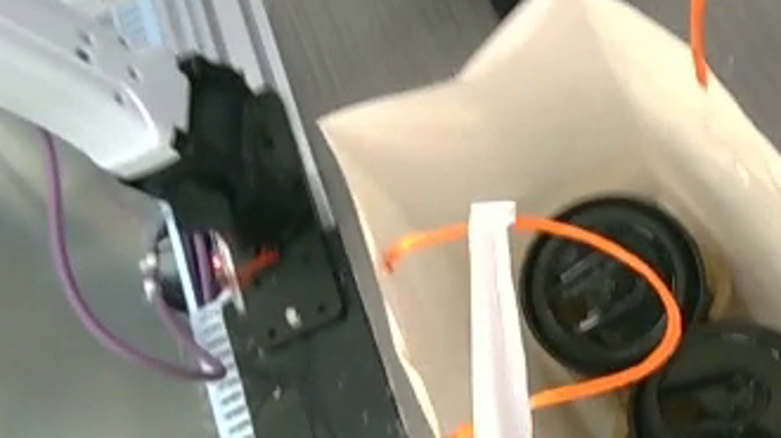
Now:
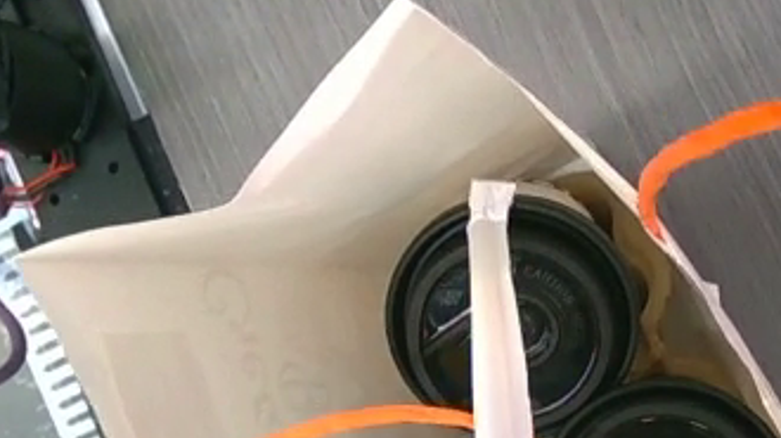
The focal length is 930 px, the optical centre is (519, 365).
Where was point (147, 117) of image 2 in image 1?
[336, 229]
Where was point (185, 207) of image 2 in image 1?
[356, 288]
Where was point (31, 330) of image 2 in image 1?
[221, 383]
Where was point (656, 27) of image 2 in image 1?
hidden
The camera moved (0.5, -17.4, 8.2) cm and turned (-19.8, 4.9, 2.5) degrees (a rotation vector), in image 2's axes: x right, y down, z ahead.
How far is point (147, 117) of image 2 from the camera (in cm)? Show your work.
Same point in image 1: (336, 229)
Lens distortion: small
Corrected for the turn = (336, 229) rotated by (19.8, -4.9, -2.5) degrees = (209, -128)
Shift in y = -128 - 117 = -245 px
Pixels from centre = -128 - 365 = -493 px
Depth = (focal length * move down - pixels from centre * move ahead) / shift = (930 * (-17.4) - (-493) * 8.2) / (-245) = (-16182 - (-4042.6)) / (-245) = -12139.4 / (-245) = 49.5 cm
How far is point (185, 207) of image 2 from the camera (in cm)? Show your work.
Same point in image 1: (356, 288)
Lens distortion: small
Corrected for the turn = (356, 288) rotated by (19.8, -4.9, -2.5) degrees = (241, -55)
Shift in y = -55 - 207 = -262 px
Pixels from centre = -55 - 365 = -420 px
Depth = (focal length * move down - pixels from centre * move ahead) / shift = (930 * (-17.4) - (-420) * 8.2) / (-262) = (-16182 - (-3444)) / (-262) = -12738 / (-262) = 48.6 cm
